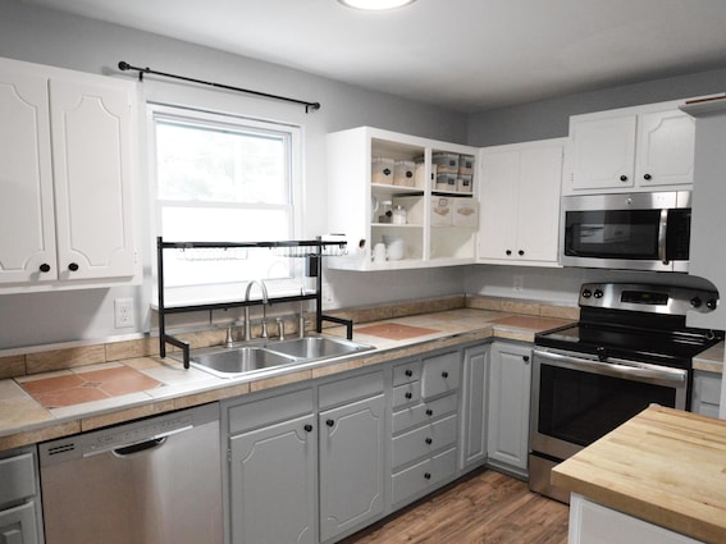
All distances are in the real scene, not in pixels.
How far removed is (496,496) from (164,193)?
248 cm

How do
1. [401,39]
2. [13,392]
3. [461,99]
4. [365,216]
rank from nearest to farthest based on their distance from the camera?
[13,392], [401,39], [365,216], [461,99]

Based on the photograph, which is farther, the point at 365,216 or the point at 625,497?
the point at 365,216

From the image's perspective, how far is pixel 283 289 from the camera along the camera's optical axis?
2937 millimetres

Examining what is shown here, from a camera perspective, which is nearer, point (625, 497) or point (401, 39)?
point (625, 497)

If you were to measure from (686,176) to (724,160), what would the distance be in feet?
3.93

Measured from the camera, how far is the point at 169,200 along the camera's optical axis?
2.49m

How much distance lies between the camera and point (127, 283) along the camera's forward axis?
6.67 feet

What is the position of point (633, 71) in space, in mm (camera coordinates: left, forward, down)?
(-1539, 2991, -1147)

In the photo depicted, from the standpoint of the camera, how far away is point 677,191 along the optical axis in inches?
110

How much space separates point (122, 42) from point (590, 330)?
9.71ft

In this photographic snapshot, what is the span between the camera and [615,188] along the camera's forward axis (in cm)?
302

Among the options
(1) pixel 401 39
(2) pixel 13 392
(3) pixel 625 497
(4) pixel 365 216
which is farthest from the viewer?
(4) pixel 365 216

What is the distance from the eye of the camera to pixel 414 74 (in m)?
3.03

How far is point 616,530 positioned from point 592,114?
254 cm

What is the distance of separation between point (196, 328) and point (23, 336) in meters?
0.73

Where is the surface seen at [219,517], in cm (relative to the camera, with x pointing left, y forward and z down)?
(56, 198, 95)

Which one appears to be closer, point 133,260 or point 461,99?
point 133,260

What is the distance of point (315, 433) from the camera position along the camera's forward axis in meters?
2.31

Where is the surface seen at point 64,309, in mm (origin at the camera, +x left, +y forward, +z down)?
(1262, 2148, 157)

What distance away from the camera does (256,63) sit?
2723 millimetres

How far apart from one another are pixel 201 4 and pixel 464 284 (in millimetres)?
2872

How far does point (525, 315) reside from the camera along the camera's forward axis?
3.75 m
